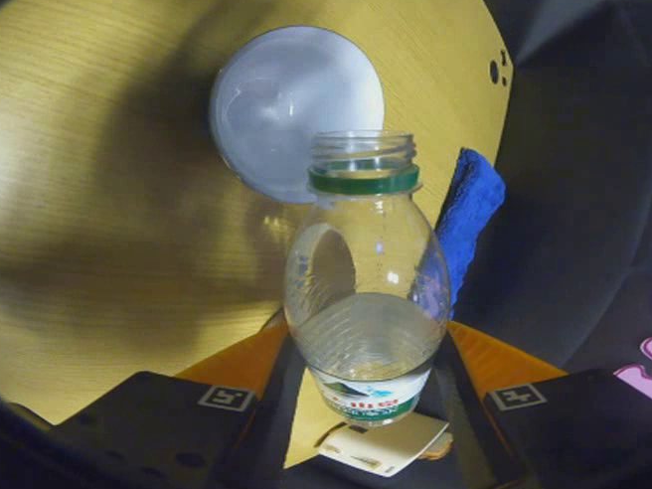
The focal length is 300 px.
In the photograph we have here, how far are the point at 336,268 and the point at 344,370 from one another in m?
0.05

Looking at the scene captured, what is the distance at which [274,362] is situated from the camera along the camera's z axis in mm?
110

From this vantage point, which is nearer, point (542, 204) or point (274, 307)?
point (274, 307)

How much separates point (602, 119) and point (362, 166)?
529 mm

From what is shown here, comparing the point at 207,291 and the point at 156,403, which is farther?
the point at 207,291

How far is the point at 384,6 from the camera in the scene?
175 millimetres

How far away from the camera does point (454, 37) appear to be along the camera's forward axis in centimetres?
25.6

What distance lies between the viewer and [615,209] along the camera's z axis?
0.28 m

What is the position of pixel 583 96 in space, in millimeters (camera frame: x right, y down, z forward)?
(450, -296, 307)

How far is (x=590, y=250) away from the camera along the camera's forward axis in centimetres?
31.0

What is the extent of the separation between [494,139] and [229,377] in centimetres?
50.0

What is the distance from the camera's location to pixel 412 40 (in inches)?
8.39

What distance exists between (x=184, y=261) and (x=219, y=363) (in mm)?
67

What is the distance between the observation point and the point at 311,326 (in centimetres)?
10.9

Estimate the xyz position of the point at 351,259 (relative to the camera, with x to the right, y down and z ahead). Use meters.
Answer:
(0.008, 0.006, 0.097)

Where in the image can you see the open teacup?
(287, 107)

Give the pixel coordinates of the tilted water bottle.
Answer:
[367,281]

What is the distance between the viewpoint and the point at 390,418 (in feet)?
0.44

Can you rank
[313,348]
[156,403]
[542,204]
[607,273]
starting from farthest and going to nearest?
[542,204] → [607,273] → [313,348] → [156,403]
